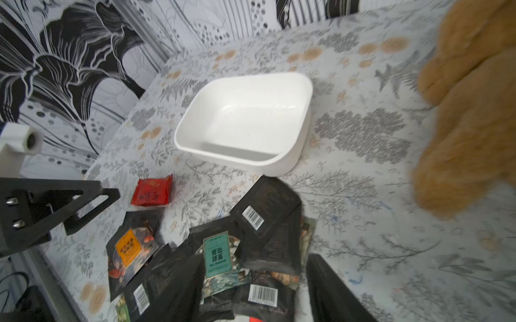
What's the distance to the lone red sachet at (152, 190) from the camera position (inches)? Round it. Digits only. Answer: 14
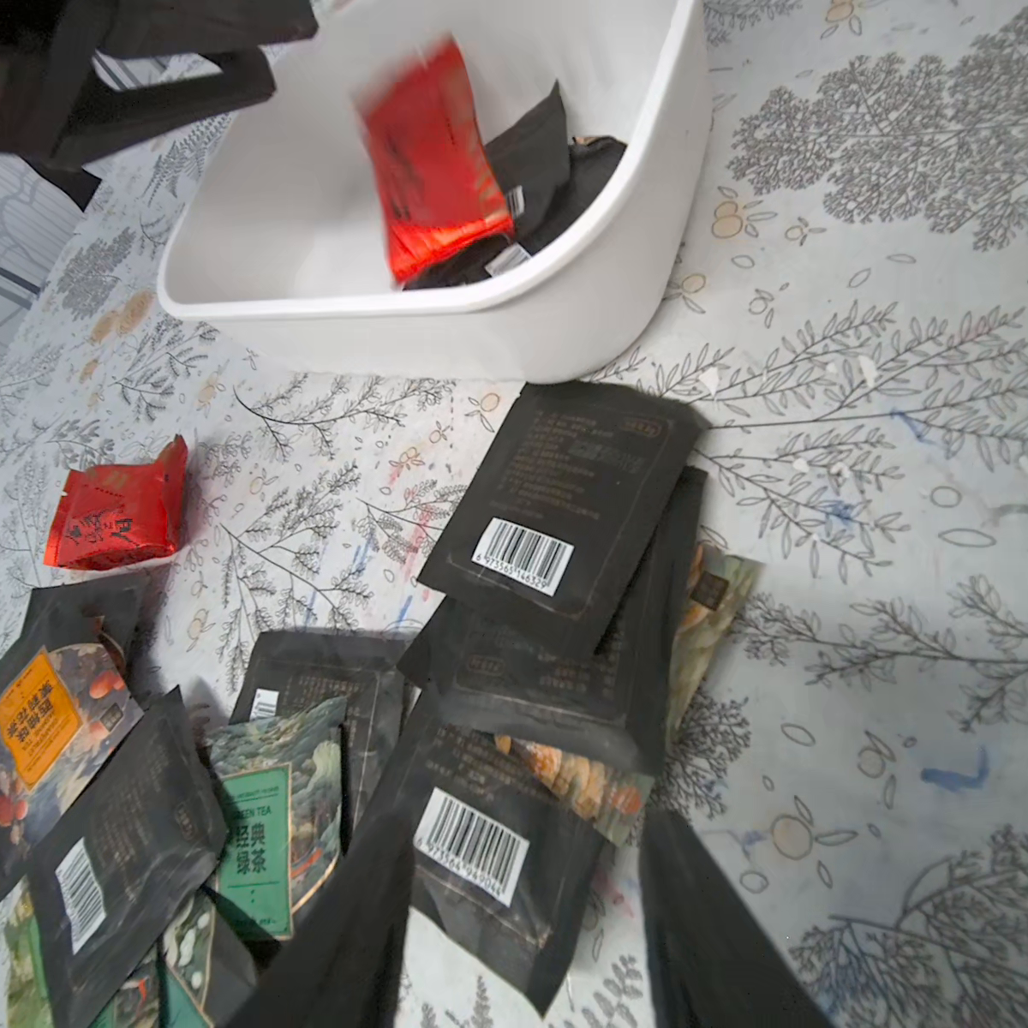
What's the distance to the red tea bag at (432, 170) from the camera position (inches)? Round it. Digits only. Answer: 10
